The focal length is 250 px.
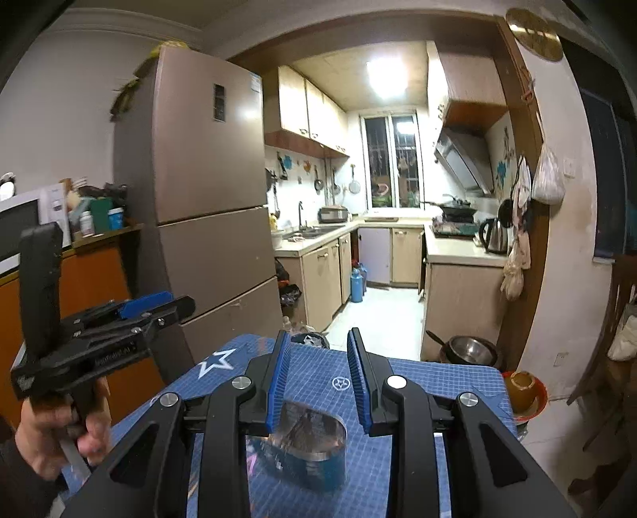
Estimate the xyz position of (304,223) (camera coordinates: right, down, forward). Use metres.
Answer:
(-0.139, -0.507, 2.568)

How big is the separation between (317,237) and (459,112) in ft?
4.79

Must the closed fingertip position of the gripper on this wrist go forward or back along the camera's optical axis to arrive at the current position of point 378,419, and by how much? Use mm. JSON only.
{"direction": "back", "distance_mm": 64}

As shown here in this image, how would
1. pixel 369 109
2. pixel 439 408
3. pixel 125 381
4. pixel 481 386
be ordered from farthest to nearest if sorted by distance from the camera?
pixel 369 109 → pixel 125 381 → pixel 481 386 → pixel 439 408

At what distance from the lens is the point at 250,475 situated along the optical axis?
11.31 inches

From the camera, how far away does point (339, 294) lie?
232.9cm

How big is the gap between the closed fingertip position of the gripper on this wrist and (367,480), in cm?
32.7

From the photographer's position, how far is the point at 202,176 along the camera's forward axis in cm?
76.8

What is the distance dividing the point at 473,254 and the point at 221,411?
1468 millimetres

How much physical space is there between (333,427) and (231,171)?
931 millimetres

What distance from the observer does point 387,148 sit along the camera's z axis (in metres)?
2.94

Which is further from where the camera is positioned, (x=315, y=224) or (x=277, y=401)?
(x=315, y=224)

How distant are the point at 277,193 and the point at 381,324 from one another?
1.57 meters

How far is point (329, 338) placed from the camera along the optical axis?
2.00 meters

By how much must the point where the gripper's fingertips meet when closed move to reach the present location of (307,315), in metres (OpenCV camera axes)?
(-0.075, 0.274, 1.600)

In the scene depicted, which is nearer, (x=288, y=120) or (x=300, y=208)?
(x=288, y=120)

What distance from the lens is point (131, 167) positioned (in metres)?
0.70

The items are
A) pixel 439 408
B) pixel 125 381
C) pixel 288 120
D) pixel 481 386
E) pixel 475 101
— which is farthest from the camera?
pixel 288 120

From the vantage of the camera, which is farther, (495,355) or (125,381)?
(495,355)

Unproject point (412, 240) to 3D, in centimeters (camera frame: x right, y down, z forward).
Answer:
(107.0, -35.6, 261.7)

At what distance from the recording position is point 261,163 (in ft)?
3.42

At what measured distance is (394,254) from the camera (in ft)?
9.05

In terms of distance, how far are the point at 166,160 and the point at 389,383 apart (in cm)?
85.6

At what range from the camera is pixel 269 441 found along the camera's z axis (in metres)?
0.24

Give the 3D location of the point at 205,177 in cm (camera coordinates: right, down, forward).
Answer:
(-40.6, -34.2, 78.0)

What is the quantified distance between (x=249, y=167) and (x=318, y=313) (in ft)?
4.09

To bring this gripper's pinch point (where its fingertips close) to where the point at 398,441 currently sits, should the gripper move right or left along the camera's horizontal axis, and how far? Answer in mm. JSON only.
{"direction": "right", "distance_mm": 22}
